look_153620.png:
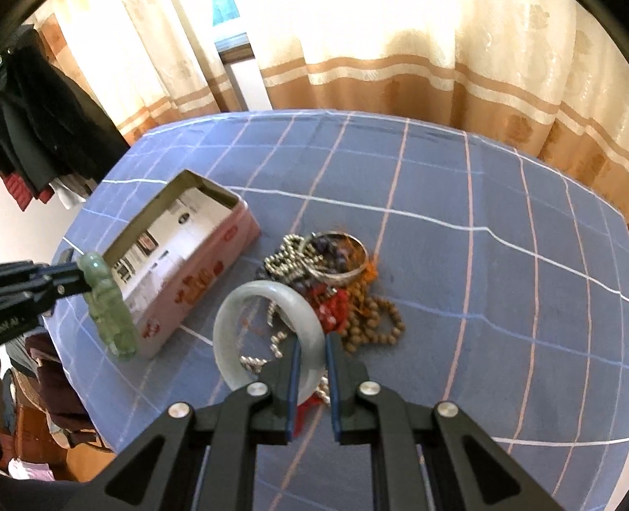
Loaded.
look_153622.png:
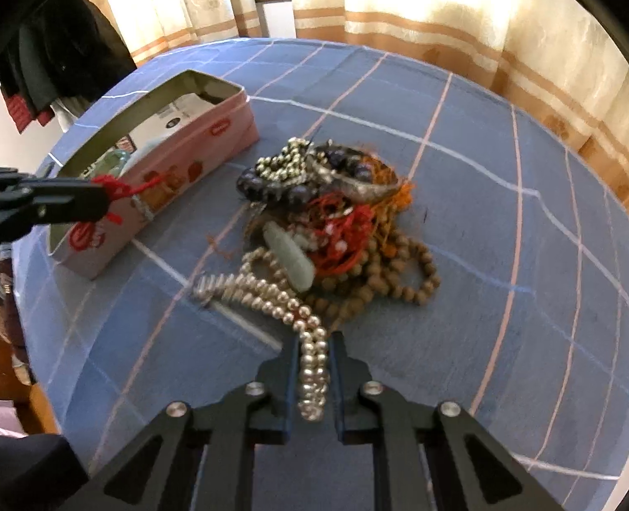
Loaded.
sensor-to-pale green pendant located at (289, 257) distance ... 124 mm
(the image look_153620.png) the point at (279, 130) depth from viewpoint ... 371 mm
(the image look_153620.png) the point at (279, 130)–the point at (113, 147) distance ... 1057 mm
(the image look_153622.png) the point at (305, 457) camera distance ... 97 mm
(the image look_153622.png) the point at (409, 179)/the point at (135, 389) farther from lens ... The point at (409, 179)
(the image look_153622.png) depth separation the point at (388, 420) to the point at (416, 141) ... 123 mm
